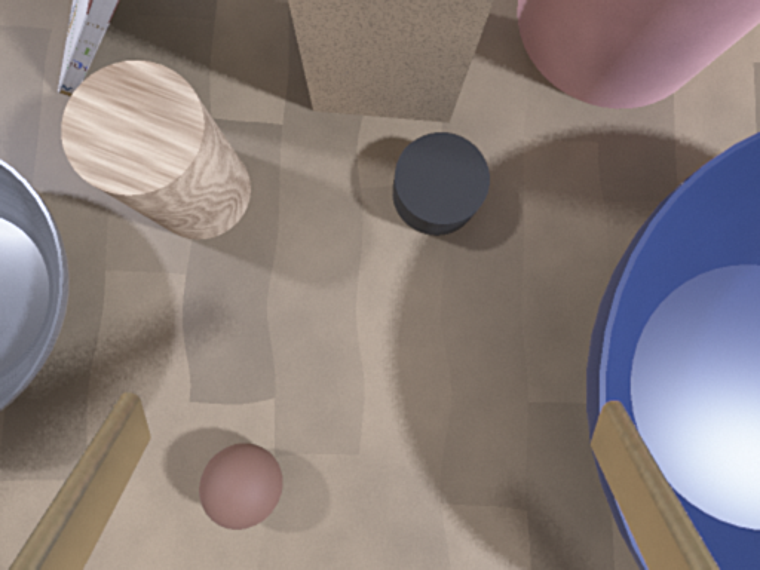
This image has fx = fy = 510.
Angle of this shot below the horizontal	83°
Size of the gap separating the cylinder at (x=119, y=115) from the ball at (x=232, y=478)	84 mm
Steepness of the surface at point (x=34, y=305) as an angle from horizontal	0°
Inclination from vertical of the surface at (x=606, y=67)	0°
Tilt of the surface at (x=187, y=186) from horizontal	90°
